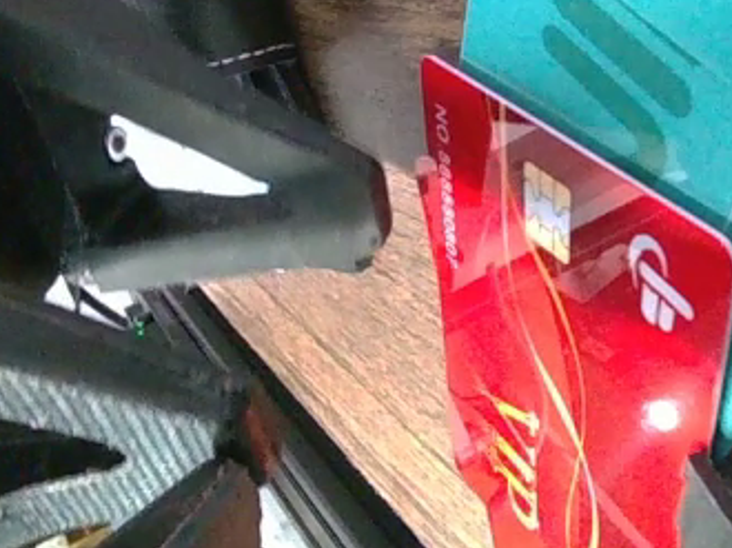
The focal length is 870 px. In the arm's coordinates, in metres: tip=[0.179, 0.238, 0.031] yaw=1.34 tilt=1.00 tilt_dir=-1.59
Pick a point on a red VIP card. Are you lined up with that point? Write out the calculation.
Red VIP card: pixel (588, 291)
Spot straight below the gripper: (621, 425)
Error right in the picture ≈ -0.008 m
Error up in the picture ≈ 0.016 m
Picture right, in the arm's axes = (cos(yaw), sin(yaw)) = (cos(1.34), sin(1.34)) = (0.229, 0.973)
Picture up, in the arm's axes = (-sin(yaw), cos(yaw)) = (-0.973, 0.229)
Move = error right * picture right + error up * picture up = -0.008 * (0.229, 0.973) + 0.016 * (-0.973, 0.229) = (-0.017, -0.004) m
Target = tip + move = (0.179, 0.238) + (-0.017, -0.004) = (0.162, 0.234) m
Distance to move = sqrt((-0.017)^2 + (-0.004)^2) = 0.017 m
Lined up (within 0.02 m)? 0.017 < 0.02, so yes
